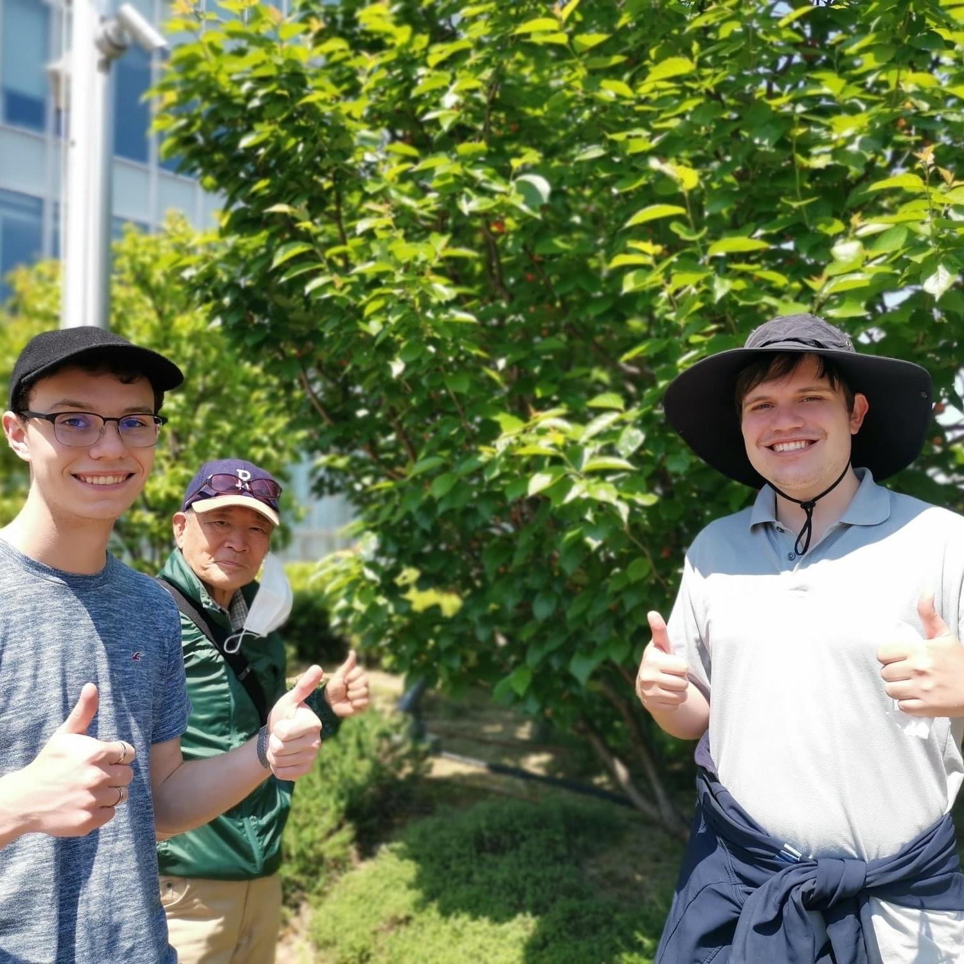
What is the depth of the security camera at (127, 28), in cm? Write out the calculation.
Opposite edges: (94, 41), (167, 41)
Real span ≈ 34.1 cm
Span in pixels = 167 - 94 = 73 px
Focal length ≈ 910 px
Distance = focal length · real span / span in pixels = 910 · 34.1 / 73 = 425.1 cm
